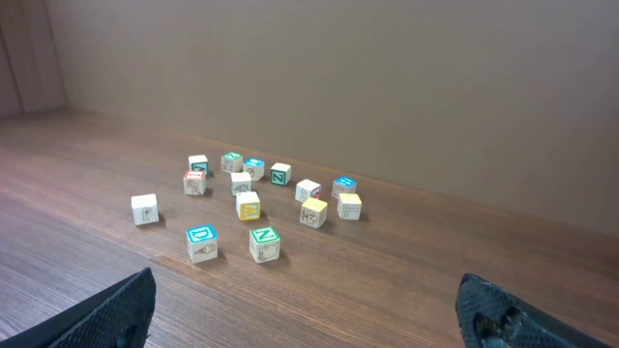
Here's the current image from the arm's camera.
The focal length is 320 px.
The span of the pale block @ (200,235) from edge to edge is 3.2 centimetres.
